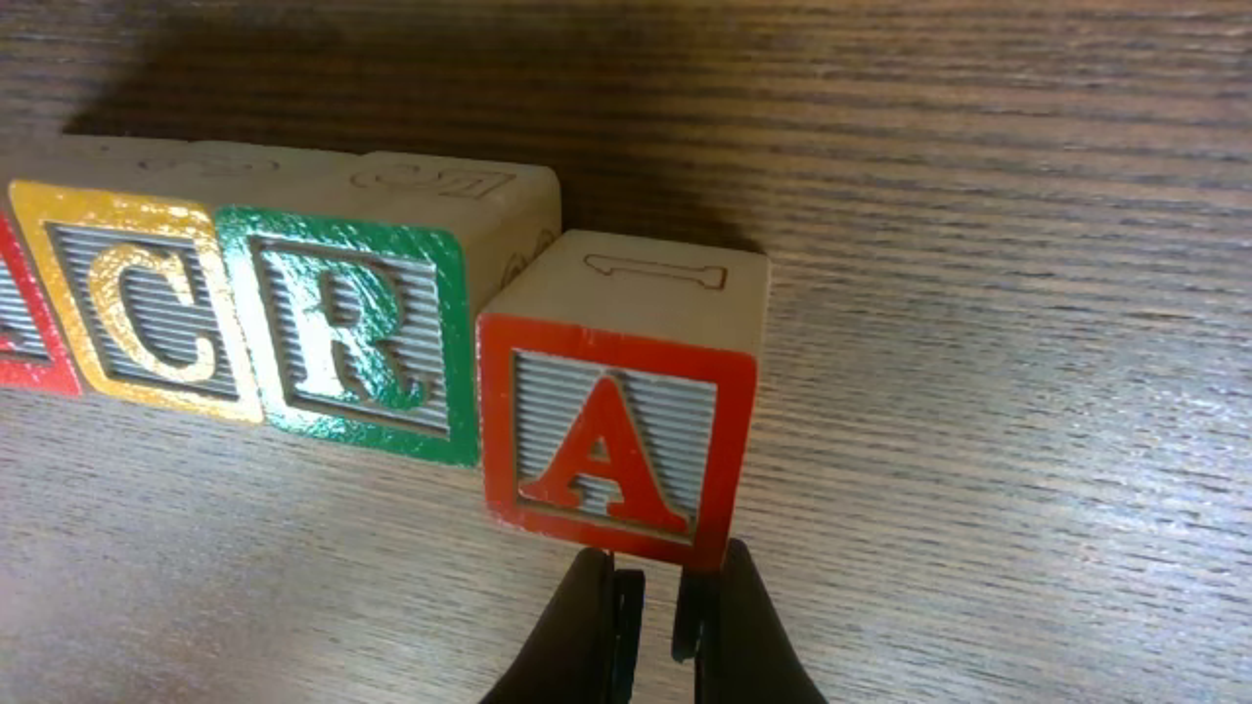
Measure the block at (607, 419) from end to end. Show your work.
Actual size ≈ 4.1 cm
Endpoints: (590, 545), (633, 237)
Apparent size = √((633 - 590)² + (545 - 237)²) = 311 px
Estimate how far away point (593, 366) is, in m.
0.066
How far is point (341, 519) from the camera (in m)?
0.136
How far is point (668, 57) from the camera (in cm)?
8.0
